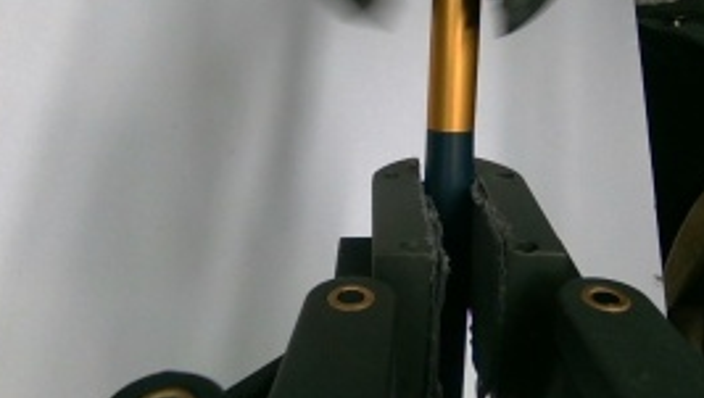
- Guess how far the spot at 702,278 is from the lens. Reply in plain English.
- The depth is 30 cm.
- What is the distance between the spot at 349,48 and the spot at 238,133, measured point to point? Reply in plain English.
- Looks like 5 cm.
- The spot at 539,106 to the spot at 9,30, how far? Reply in plain English.
- Around 20 cm.
- Quick one: depth of the spot at 238,133? Reply in plain English.
- Its depth is about 21 cm.
- From the spot at 61,162, how far is the spot at 288,96? Reply in plain English.
- ~8 cm
